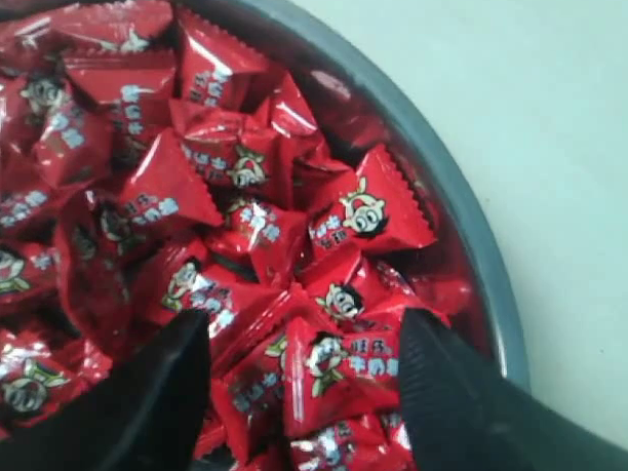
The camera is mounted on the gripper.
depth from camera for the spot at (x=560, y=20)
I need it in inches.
Roughly 7.0 inches
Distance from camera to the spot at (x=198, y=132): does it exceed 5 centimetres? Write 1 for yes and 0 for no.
1
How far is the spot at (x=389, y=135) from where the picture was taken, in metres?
Roughly 0.134 metres
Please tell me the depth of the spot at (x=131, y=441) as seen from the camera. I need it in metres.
Roughly 0.070 metres
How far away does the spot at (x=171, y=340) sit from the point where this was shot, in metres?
Roughly 0.098 metres
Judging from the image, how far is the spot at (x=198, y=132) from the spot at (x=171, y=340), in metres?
Roughly 0.057 metres
